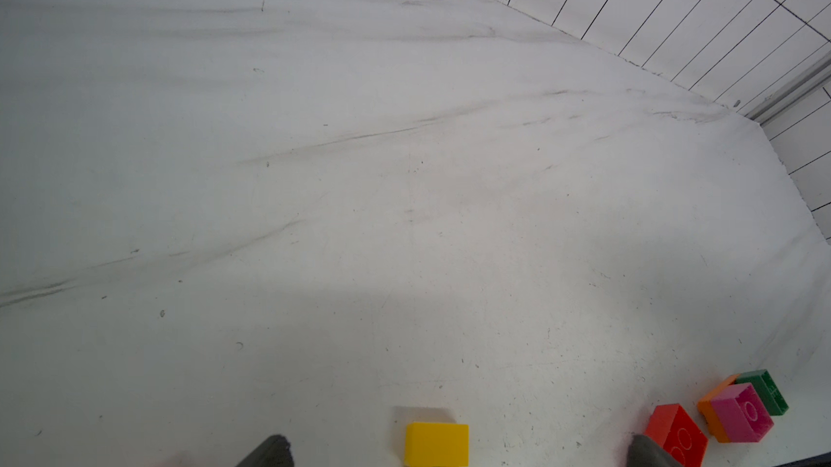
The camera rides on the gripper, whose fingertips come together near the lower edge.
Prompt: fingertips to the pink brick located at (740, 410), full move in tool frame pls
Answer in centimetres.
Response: The TCP reaches the pink brick located at (740, 410) after a tool-frame translation of 21.2 cm to the right, 11.4 cm down and 11.1 cm forward.

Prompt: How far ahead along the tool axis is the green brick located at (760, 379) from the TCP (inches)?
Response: Close to 5.5 in.

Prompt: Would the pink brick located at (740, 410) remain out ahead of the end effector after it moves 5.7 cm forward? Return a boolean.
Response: true

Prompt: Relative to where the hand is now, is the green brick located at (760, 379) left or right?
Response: Going by the photo, right.

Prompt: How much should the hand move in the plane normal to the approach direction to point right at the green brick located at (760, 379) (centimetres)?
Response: The gripper should go 24.9 cm to the right and 11.4 cm down.

